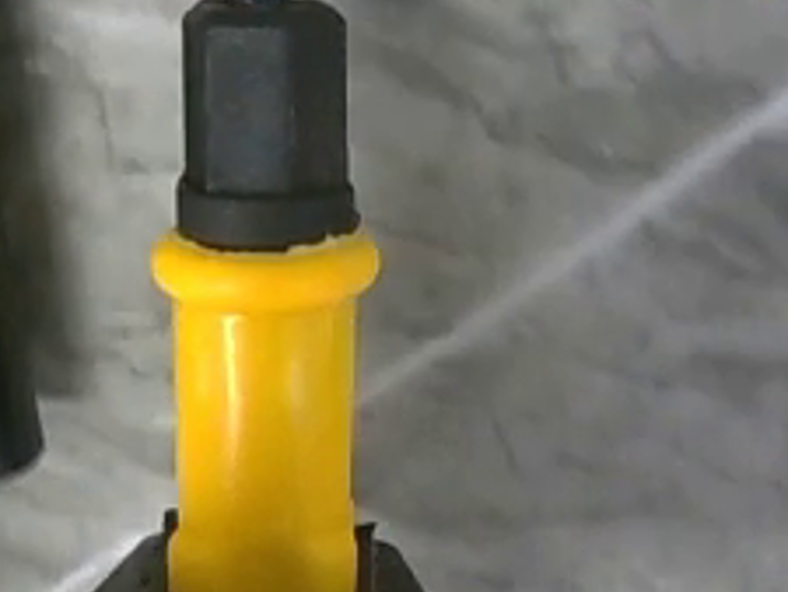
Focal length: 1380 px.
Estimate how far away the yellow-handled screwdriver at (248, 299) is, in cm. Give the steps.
True span ≈ 1.5 cm
Edge pixels: (173, 299), (355, 299)
Apparent span = 355 − 173 = 182 px
Distance = focal length × true span / apparent span = 1380 × 1.5 / 182 = 11.4 cm
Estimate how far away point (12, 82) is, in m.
0.135
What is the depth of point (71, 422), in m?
0.161
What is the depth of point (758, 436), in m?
0.151
